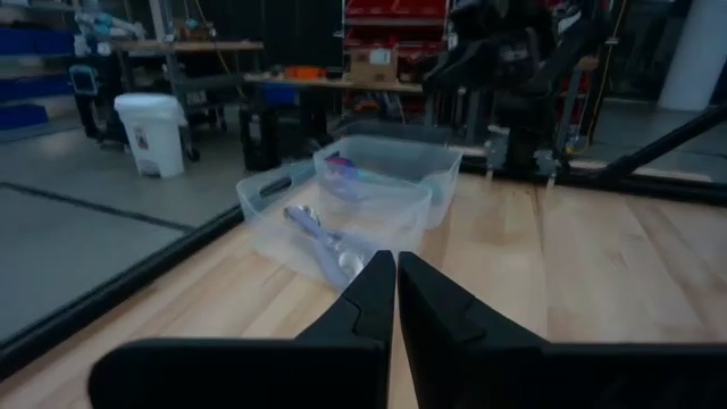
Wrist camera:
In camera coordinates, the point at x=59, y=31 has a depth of 13.3 feet.
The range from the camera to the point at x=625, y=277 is 1.3 feet.
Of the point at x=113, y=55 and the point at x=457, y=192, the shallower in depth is the point at x=457, y=192.
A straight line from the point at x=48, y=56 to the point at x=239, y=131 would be 7.3 feet long.
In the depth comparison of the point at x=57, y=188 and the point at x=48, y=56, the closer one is the point at x=57, y=188.
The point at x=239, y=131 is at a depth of 14.2 feet.
